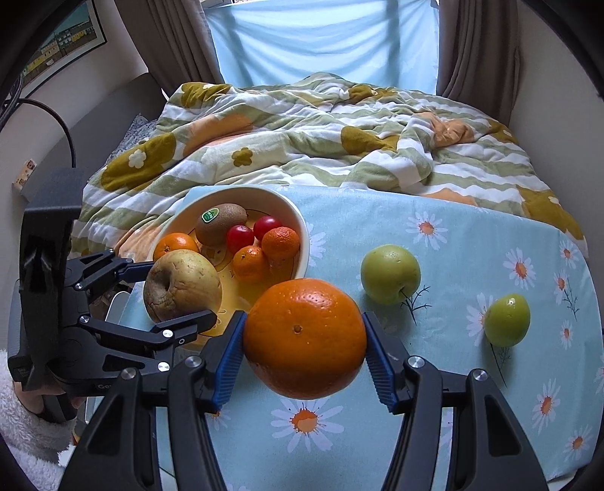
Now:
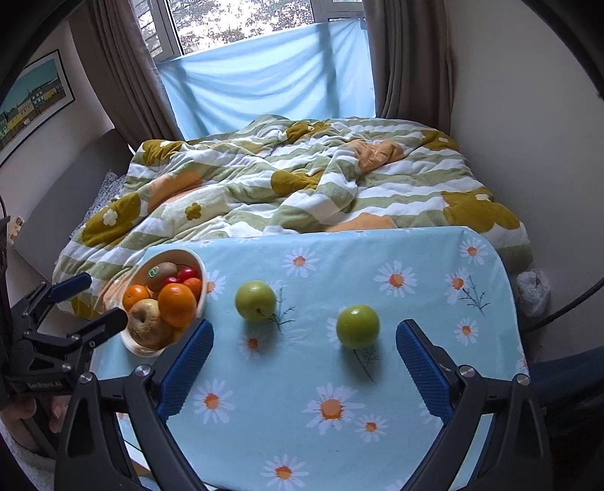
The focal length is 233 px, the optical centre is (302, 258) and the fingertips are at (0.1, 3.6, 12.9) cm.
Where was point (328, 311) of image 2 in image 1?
[465, 296]
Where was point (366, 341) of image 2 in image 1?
[519, 338]
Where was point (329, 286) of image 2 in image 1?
[462, 265]
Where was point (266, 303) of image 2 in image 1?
[414, 280]
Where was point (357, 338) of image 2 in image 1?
[514, 334]
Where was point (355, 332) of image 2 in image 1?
[516, 327]
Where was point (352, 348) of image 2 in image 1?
[496, 345]
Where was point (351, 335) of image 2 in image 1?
[507, 330]
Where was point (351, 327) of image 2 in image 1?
[514, 321]
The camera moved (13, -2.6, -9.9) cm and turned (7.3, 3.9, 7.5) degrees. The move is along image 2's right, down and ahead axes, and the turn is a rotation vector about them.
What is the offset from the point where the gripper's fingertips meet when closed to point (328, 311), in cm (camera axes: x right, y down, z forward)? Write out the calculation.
In image 1: (465, 296)
Lens distortion: too large to triangulate
Depth by eye: about 30.3 cm
Right of the camera = (x - centre x) * depth / focal length = (328 - 302) * 30.3 / 233 = 3.4 cm
Down from the camera = (y - centre y) * depth / focal length = (311 - 258) * 30.3 / 233 = 6.9 cm
Offset = (right, down, depth) - fingertips = (3.4, 6.9, 30.3) - (0.1, 3.6, 12.9) = (3.3, 3.3, 17.4) cm
Between the fingers? no
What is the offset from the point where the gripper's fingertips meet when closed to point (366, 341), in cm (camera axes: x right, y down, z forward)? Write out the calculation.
In image 1: (519, 338)
Lens distortion: too large to triangulate
Depth by eye: about 23.3 cm
Right of the camera: about 6.9 cm
Down from the camera: about 8.9 cm
Offset = (right, down, depth) - fingertips = (6.9, 8.9, 23.3) - (0.1, 3.6, 12.9) = (6.8, 5.3, 10.4) cm
Between the fingers? no
